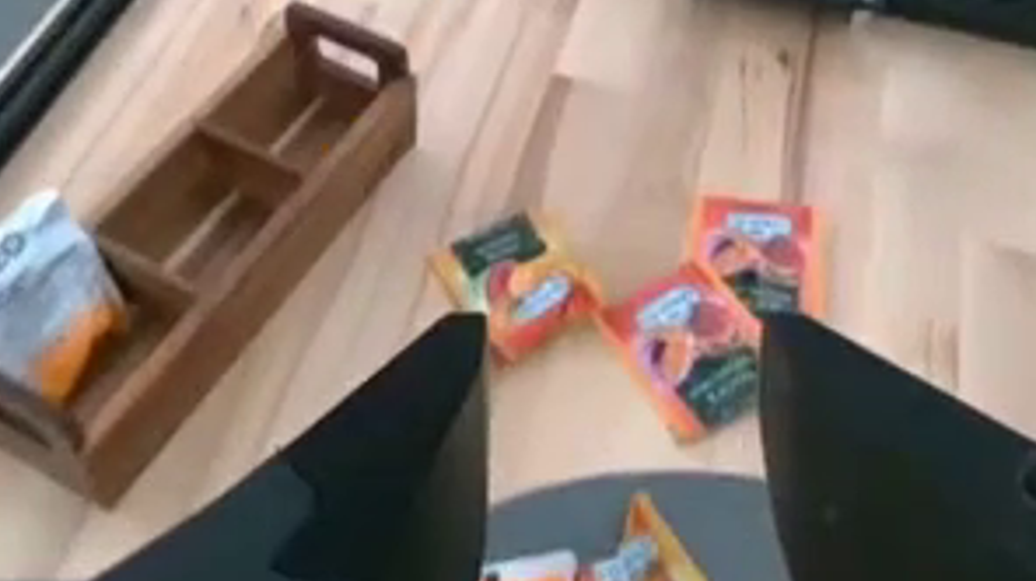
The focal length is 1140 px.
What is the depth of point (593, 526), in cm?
46.6
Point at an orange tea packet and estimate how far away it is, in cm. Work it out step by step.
Pixel: (754, 239)
Endpoints: (689, 252), (822, 259)
Size in the image = √((822 − 689)² + (259 − 252)²) = 133 px
True size ≈ 6.7 cm
Distance = focal length × true size ÷ size in the image = 1140 × 6.7 ÷ 133 = 57.4 cm
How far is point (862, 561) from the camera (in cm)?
8.1
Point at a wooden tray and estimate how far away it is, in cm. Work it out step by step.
Pixel: (250, 187)
Endpoints: (1, 446), (402, 45)
Size in the image = √((402 − 1)² + (446 − 45)²) = 567 px
True size ≈ 25.1 cm
Distance = focal length × true size ÷ size in the image = 1140 × 25.1 ÷ 567 = 50.5 cm
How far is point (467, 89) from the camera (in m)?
0.63
